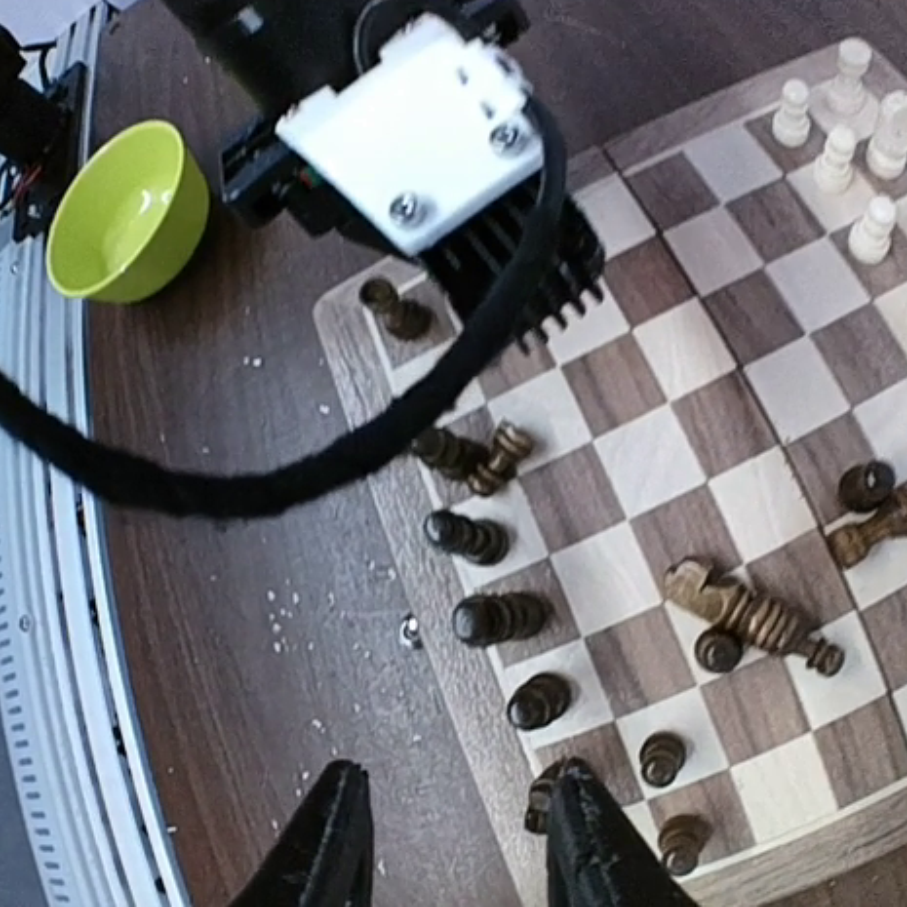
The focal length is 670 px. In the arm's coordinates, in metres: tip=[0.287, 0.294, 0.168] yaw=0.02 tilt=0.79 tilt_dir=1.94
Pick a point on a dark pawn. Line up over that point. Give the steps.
Dark pawn: pixel (543, 697)
Going straight down, the gripper lands at: (581, 706)
Offset right in the picture ≈ -0.006 m
Offset up in the picture ≈ 0.006 m
Picture right, in the arm's axes = (cos(yaw), sin(yaw)) = (cos(0.02), sin(0.02)) = (1.000, 0.020)
Picture up, in the arm's axes = (-sin(yaw), cos(yaw)) = (-0.020, 1.000)
Move = offset right * picture right + offset up * picture up = -0.006 * (1.000, 0.020) + 0.006 * (-0.020, 1.000) = (-0.006, 0.006) m
Target = tip + move = (0.287, 0.294) + (-0.006, 0.006) = (0.281, 0.300) m
Distance to move = sqrt((-0.006)^2 + 0.006^2) = 0.008 m
Lined up to begin with (within 0.02 m)? 0.008 < 0.02, so yes
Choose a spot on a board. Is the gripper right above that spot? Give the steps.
Board: pixel (746, 361)
Going straight down, the gripper lands at: (581, 706)
Offset right in the picture ≈ 0.067 m
Offset up in the picture ≈ 0.113 m
Picture right, in the arm's axes = (cos(yaw), sin(yaw)) = (cos(0.02), sin(0.02)) = (1.000, 0.020)
Picture up, in the arm's axes = (-sin(yaw), cos(yaw)) = (-0.020, 1.000)
Move = offset right * picture right + offset up * picture up = 0.067 * (1.000, 0.020) + 0.113 * (-0.020, 1.000) = (0.065, 0.114) m
Target = tip + move = (0.287, 0.294) + (0.065, 0.114) = (0.352, 0.408) m
Distance to move = sqrt(0.065^2 + 0.114^2) = 0.131 m
Lined up (within 0.02 m)? 0.131 >= 0.02, so no
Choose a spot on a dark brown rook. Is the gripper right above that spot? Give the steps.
Dark brown rook: pixel (408, 320)
Going straight down, the gripper lands at: (581, 706)
Offset right in the picture ≈ -0.056 m
Offset up in the picture ≈ 0.145 m
Picture right, in the arm's axes = (cos(yaw), sin(yaw)) = (cos(0.02), sin(0.02)) = (1.000, 0.020)
Picture up, in the arm's axes = (-sin(yaw), cos(yaw)) = (-0.020, 1.000)
Move = offset right * picture right + offset up * picture up = -0.056 * (1.000, 0.020) + 0.145 * (-0.020, 1.000) = (-0.059, 0.144) m
Target = tip + move = (0.287, 0.294) + (-0.059, 0.144) = (0.228, 0.438) m
Distance to move = sqrt((-0.059)^2 + 0.144^2) = 0.156 m
Lined up (within 0.02 m)? 0.156 >= 0.02, so no
